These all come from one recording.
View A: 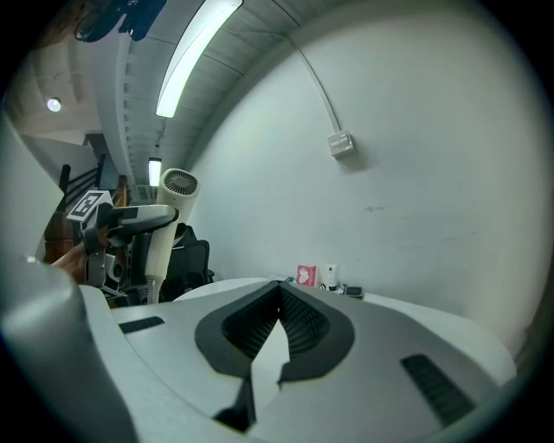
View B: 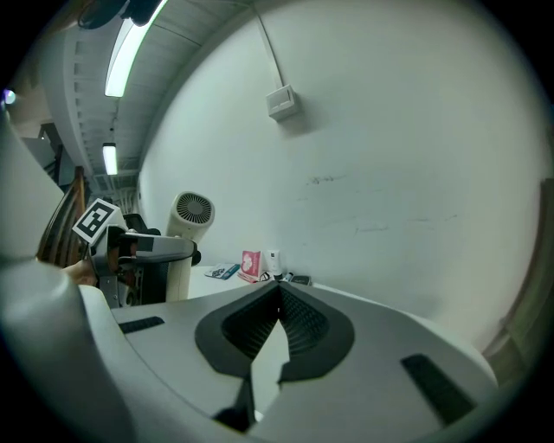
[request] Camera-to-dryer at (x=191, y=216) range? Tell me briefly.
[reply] About 17.5 centimeters.
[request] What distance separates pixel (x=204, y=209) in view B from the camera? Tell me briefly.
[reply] Around 19.6 centimeters.
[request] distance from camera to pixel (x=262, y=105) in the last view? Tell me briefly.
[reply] Looks like 37.6 centimeters.
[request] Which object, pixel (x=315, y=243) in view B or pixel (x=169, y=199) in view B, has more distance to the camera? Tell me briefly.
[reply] My answer is pixel (x=169, y=199) in view B.
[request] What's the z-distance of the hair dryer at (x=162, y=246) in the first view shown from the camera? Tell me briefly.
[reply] Maybe 15.4 centimeters.
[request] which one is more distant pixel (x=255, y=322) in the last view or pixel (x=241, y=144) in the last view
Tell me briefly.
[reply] That would be pixel (x=241, y=144) in the last view.
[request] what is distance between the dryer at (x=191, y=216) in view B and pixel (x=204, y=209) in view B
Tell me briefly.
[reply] ~2.6 centimeters
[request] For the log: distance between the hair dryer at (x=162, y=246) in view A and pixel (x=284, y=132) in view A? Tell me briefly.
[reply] roughly 72.2 centimeters
